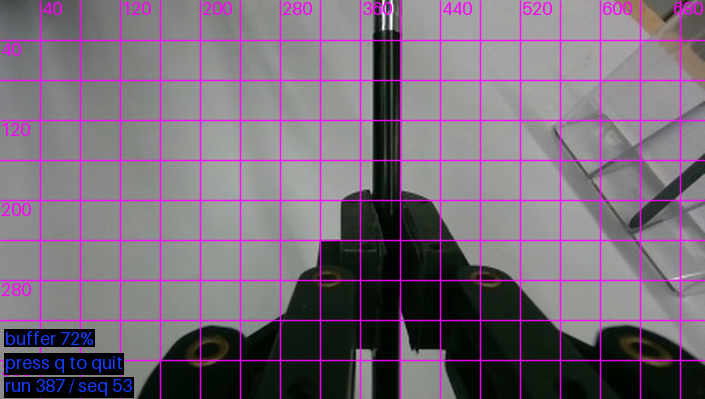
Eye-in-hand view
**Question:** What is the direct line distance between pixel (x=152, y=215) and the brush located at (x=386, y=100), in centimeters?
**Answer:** 13.4 centimeters

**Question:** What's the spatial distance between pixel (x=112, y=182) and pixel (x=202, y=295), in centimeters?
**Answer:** 7.1 centimeters

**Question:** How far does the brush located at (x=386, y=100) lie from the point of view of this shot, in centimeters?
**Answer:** 8.3 centimeters

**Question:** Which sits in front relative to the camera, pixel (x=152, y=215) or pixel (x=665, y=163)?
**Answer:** Pixel (x=152, y=215)

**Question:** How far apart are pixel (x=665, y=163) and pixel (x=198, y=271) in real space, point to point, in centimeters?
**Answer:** 24.4 centimeters

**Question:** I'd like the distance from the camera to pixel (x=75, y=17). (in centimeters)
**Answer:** 20.8 centimeters

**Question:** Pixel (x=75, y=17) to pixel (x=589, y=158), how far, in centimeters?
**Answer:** 32.3 centimeters

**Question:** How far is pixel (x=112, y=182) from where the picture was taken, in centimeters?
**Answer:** 16.9 centimeters

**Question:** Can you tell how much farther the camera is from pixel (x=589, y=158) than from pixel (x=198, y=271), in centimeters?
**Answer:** 7.1 centimeters

